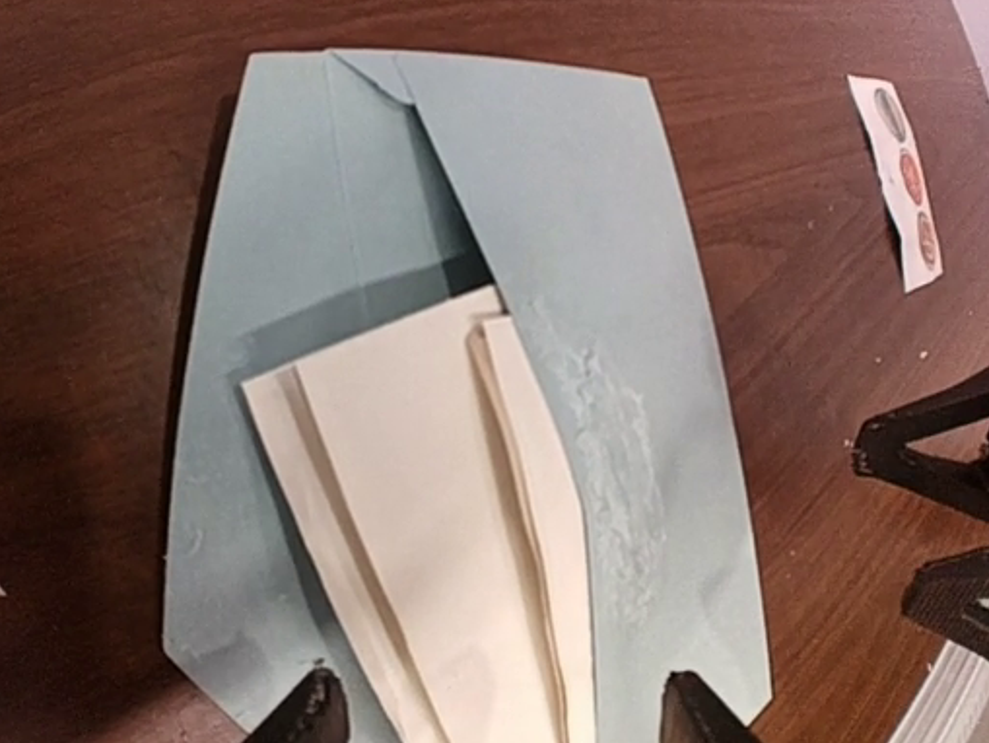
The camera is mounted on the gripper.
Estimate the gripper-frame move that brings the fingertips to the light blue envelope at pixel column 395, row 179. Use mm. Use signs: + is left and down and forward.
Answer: [+25, -66, +86]
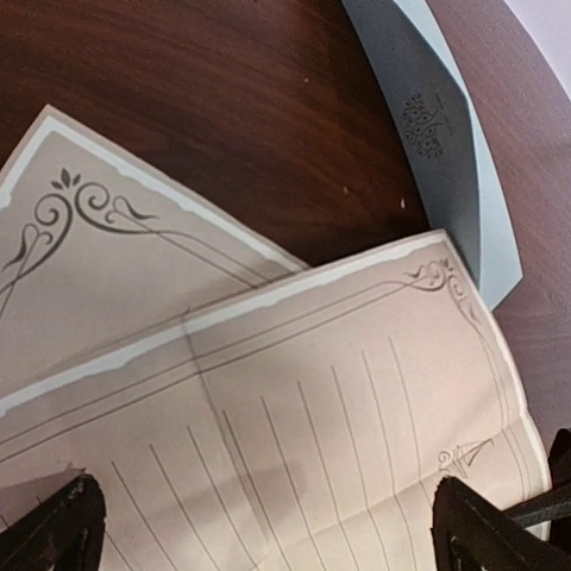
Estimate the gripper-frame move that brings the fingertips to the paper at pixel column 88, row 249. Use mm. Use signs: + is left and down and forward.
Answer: [+48, -57, +32]
